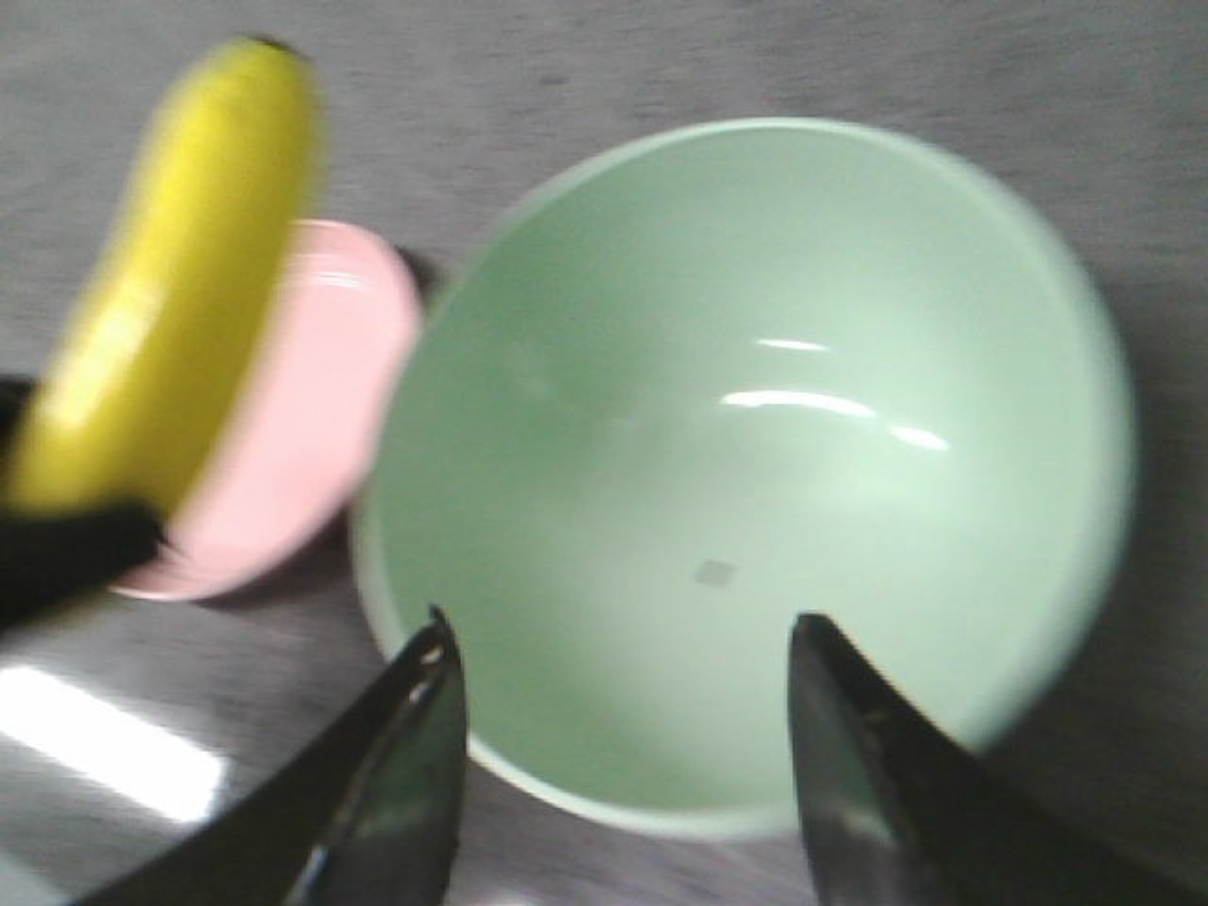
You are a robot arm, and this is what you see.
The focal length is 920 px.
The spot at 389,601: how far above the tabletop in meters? approx. 0.091 meters
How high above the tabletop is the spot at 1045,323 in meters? approx. 0.079 meters
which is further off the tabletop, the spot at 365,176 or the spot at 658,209 the spot at 658,209
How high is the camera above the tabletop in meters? approx. 0.286 meters
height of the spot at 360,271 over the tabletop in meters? approx. 0.017 meters
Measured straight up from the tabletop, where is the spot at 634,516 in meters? approx. 0.020 meters
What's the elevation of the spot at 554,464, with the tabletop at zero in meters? approx. 0.041 meters
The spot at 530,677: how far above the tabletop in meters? approx. 0.056 meters
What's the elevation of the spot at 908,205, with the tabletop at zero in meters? approx. 0.081 meters
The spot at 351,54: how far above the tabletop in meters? approx. 0.000 meters
